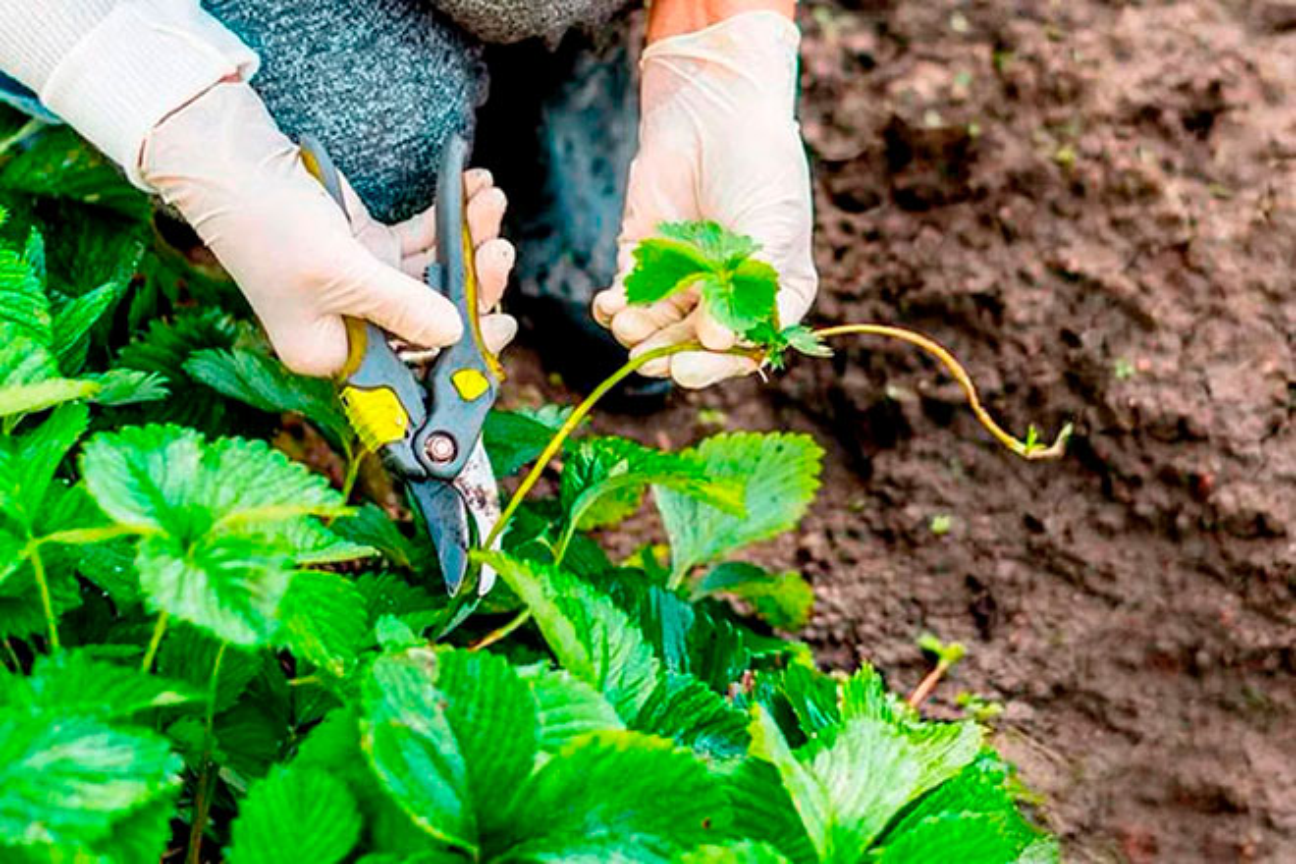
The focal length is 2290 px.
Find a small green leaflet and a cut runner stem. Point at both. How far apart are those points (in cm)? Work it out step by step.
Small green leaflet: at (209, 521), depth ≈ 71.4 cm
Cut runner stem: at (963, 381), depth ≈ 98.7 cm
Difference across the image ≈ 27.8 cm
Depth difference = 98.7 − 71.4 = 27.3 cm
Total distance = √(difference across the image² + depth difference²) = √(27.8² + 27.3²) = 39.0 cm
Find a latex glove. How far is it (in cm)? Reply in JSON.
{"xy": [719, 181], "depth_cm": 110.1}
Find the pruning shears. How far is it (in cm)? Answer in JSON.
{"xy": [434, 397], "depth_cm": 100.7}
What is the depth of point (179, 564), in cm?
70.2
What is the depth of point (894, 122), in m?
1.343
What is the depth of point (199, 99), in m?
0.987
